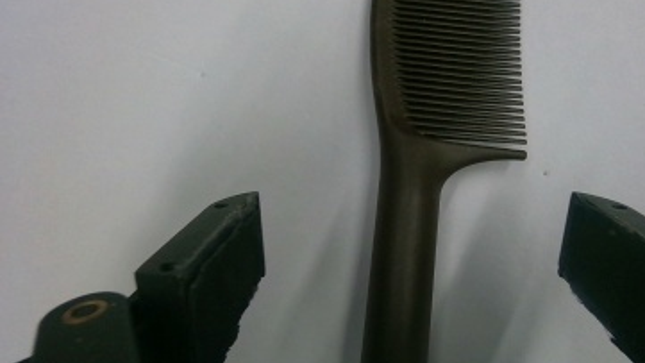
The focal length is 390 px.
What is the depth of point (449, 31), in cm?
13.4
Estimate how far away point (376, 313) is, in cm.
11.4
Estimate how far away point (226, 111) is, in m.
0.140
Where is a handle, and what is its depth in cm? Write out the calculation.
Location: (399, 317)
Edge pixels: (371, 279), (431, 284)
Size in the image = √((431 - 371)² + (284 - 279)²) = 60 px
Actual size ≈ 1.8 cm
Depth = focal length · actual size / size in the image = 390 · 1.8 / 60 = 11.7 cm
